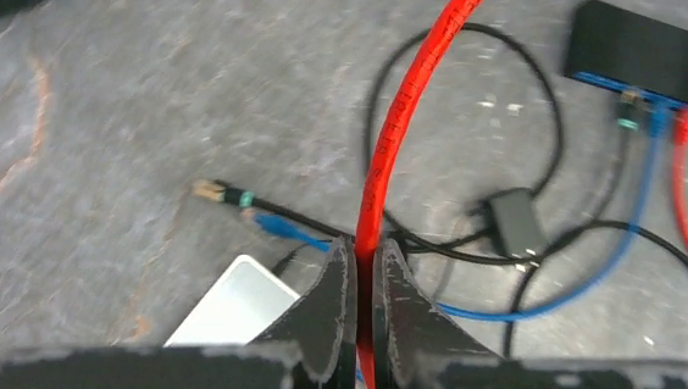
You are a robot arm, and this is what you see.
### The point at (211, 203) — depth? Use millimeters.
I'd say 422 millimeters.

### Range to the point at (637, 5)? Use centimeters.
Somewhere near 47.4 centimeters.

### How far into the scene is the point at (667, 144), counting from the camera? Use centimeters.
It's 46.4 centimeters away.

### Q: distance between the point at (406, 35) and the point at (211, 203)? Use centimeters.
Around 21.5 centimeters.

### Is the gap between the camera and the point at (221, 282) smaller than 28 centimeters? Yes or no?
No

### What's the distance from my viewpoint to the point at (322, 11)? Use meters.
Roughly 0.444 meters.

